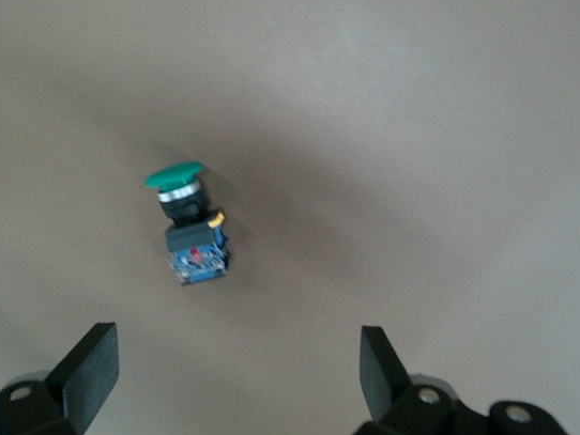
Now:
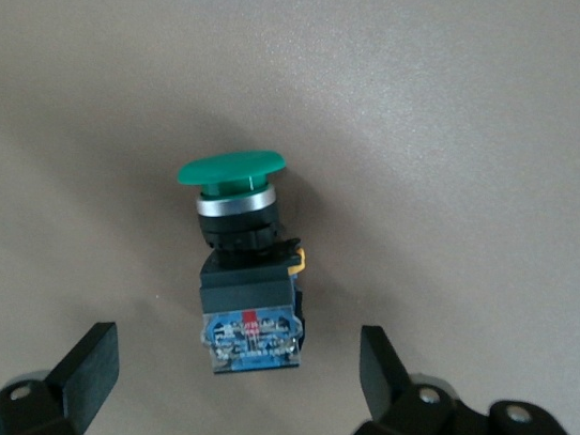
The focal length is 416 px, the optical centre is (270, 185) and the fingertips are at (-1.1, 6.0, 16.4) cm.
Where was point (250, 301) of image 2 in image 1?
[193, 243]
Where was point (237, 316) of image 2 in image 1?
[187, 252]
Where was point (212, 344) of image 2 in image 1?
[177, 269]
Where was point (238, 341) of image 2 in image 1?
[190, 266]
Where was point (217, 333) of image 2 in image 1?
[178, 263]
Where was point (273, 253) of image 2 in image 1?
[202, 216]
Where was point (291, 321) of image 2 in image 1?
[216, 251]
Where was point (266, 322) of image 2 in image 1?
[203, 253]
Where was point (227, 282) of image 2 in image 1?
[179, 235]
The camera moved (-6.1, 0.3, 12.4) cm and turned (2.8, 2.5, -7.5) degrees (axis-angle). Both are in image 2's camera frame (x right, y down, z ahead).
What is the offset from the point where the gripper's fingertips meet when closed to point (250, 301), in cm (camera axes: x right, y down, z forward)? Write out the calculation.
Same point in image 1: (193, 243)
Lens distortion: small
With the camera's turn undone = (193, 243) rotated by (-2.8, -2.5, 7.5) degrees = (165, 253)
Disparity in x = 165 - 250 = -85 px
Pixels from centre = 165 - 270 = -105 px
Depth = (focal length * move right - pixels from centre * move ahead) / disparity = (416 * (-6.1) - (-105) * 12.4) / (-85) = (-2537.6 - (-1302)) / (-85) = -1235.6 / (-85) = 14.5 cm
Right of the camera = (x - centre x) * depth / focal length = (250 - 270) * 14.5 / 416 = -0.7 cm
Down from the camera = (y - centre y) * depth / focal length = (301 - 185) * 14.5 / 416 = 4.0 cm
Offset = (right, down, depth) - fingertips = (-0.7, 4.0, 14.5) - (-1.1, 6.0, 16.4) = (0.4, -2.0, -1.9) cm
Between the fingers? no
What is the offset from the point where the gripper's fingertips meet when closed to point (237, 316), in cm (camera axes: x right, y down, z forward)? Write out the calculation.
Same point in image 1: (187, 252)
Lens distortion: small
With the camera's turn undone = (187, 252) rotated by (-2.8, -2.5, 7.5) degrees = (158, 261)
Disparity in x = 158 - 237 = -79 px
Pixels from centre = 158 - 270 = -112 px
Depth = (focal length * move right - pixels from centre * move ahead) / disparity = (416 * (-6.1) - (-112) * 12.4) / (-79) = (-2537.6 - (-1388.8)) / (-79) = -1148.8 / (-79) = 14.5 cm
Right of the camera = (x - centre x) * depth / focal length = (237 - 270) * 14.5 / 416 = -1.2 cm
Down from the camera = (y - centre y) * depth / focal length = (316 - 185) * 14.5 / 416 = 4.6 cm
Offset = (right, down, depth) - fingertips = (-1.2, 4.6, 14.5) - (-1.1, 6.0, 16.4) = (-0.1, -1.4, -1.9) cm
Between the fingers? maybe
